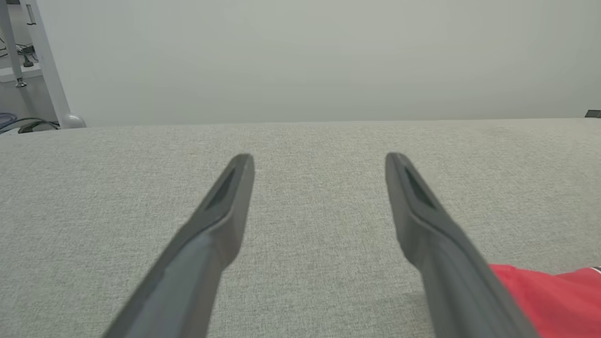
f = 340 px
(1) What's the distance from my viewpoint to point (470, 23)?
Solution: Approx. 24.2 inches.
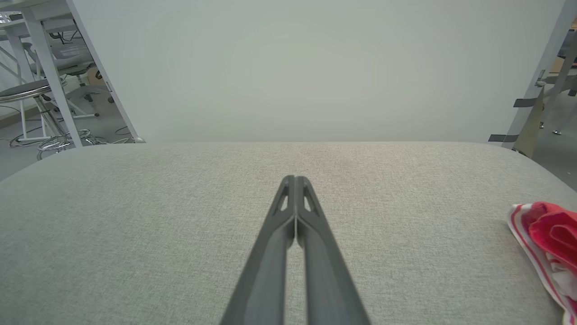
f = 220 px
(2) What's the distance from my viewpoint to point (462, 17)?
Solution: Approx. 17.1 inches.
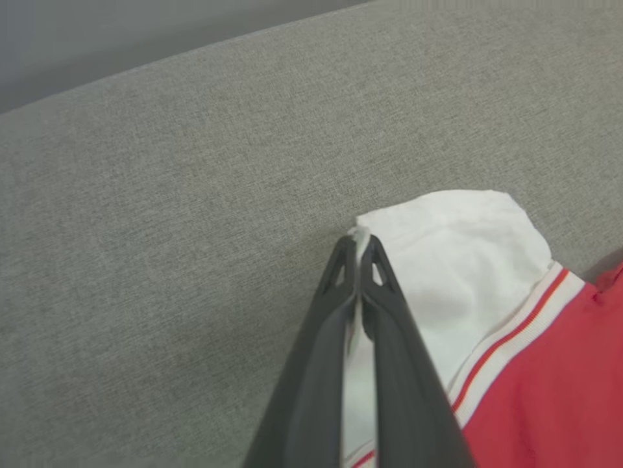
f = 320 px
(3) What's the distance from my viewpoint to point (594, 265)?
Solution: Approx. 6.6 inches.
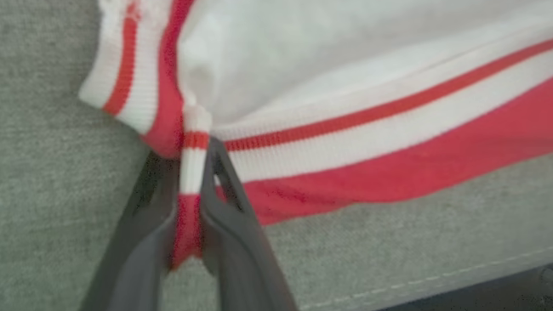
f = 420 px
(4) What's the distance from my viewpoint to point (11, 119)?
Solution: Approx. 2.9 inches.
